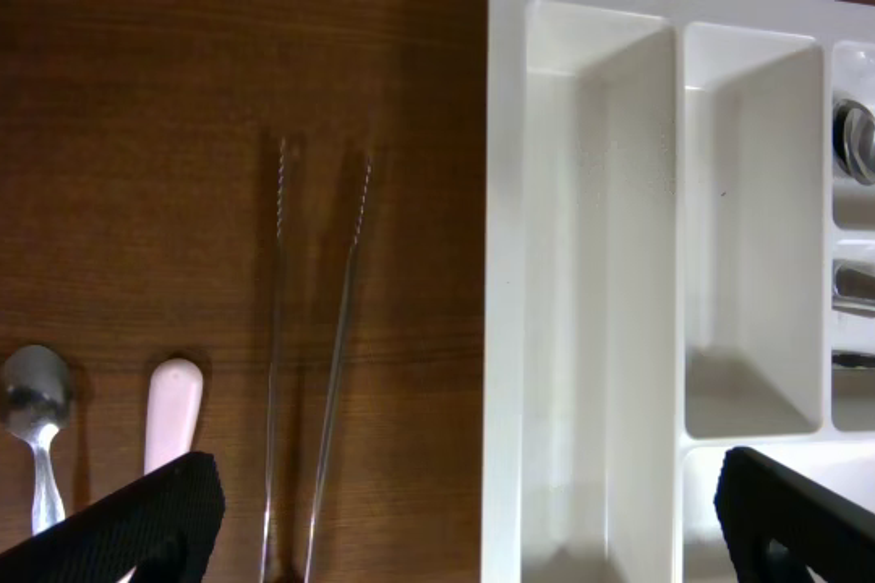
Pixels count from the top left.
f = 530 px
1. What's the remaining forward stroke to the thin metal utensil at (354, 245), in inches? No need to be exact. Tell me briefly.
About 7 inches.
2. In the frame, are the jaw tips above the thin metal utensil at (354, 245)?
No.
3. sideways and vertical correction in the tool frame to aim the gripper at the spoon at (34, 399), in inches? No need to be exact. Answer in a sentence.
It's 8 inches left and 3 inches down in the gripper's frame.
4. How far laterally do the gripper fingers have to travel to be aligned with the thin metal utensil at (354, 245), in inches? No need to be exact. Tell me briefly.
Looks like 2 inches left.
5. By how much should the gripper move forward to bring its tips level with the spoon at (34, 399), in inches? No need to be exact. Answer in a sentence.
I'd say 4 inches.
